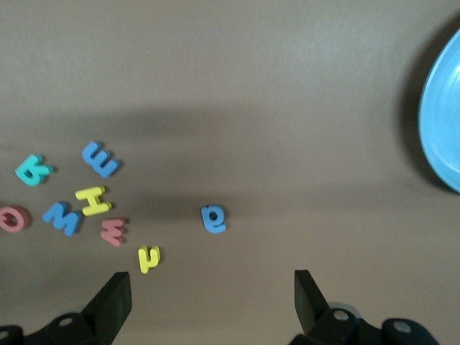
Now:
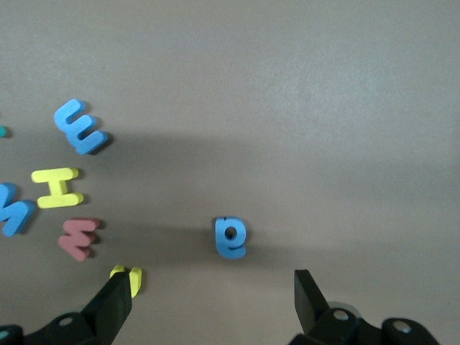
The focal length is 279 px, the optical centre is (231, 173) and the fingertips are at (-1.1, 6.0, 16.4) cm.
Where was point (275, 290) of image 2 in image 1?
[252, 251]
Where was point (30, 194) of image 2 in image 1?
[77, 207]
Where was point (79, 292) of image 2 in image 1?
[121, 266]
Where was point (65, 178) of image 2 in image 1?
[97, 194]
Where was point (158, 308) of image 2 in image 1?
[173, 271]
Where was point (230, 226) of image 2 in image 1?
[212, 211]
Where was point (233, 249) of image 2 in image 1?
[216, 226]
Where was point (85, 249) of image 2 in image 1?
[119, 238]
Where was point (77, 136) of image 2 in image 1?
[100, 165]
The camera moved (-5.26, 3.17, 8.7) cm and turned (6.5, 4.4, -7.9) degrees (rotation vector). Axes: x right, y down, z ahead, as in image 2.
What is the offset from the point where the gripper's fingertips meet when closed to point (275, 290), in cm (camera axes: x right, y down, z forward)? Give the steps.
Same point in image 1: (252, 251)
Lens distortion: small
With the camera's turn undone = (252, 251) rotated by (-6.5, -4.4, 7.9) degrees = (217, 287)
Parallax in x = 217 − 275 = -58 px
Pixels from centre = 217 − 231 = -14 px
Depth = (focal length × move right − pixels from centre × move ahead) ÷ parallax = (279 × (-5.26) − (-14) × 8.7) ÷ (-58) = (-1467.54 − (-121.8)) ÷ (-58) = -1345.74 ÷ (-58) = 23.2 cm
Right of the camera = (x − centre x) × depth ÷ focal length = (275 − 231) × 23.2 ÷ 279 = 3.7 cm
Down from the camera = (y − centre y) × depth ÷ focal length = (290 − 173) × 23.2 ÷ 279 = 9.7 cm
Offset = (right, down, depth) − fingertips = (3.7, 9.7, 23.2) − (-1.1, 6.0, 16.4) = (4.8, 3.7, 6.8) cm
Is that point where the fingertips would close? no
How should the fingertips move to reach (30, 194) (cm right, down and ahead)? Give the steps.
Same point in image 1: (77, 207)
Lens distortion: small
With the camera's turn undone = (77, 207) rotated by (-6.5, -4.4, 7.9) degrees = (39, 217)
Parallax in y = 217 − 194 = 23 px
Pixels from centre = 217 − 173 = 44 px
Depth = (focal length × move down − pixels from centre × move ahead) ÷ parallax = (279 × 3.17 − 44 × 8.7) ÷ 23 = (884.43 − 382.8) ÷ 23 = 501.63 ÷ 23 = 21.8 cm
Right of the camera ≈ -15.9 cm
Down from the camera ≈ 1.6 cm
Offset = (right, down, depth) − fingertips = (-15.9, 1.6, 21.8) − (-1.1, 6.0, 16.4) = (-14.8, -4.4, 5.4) cm
Is that point where the fingertips would close? no
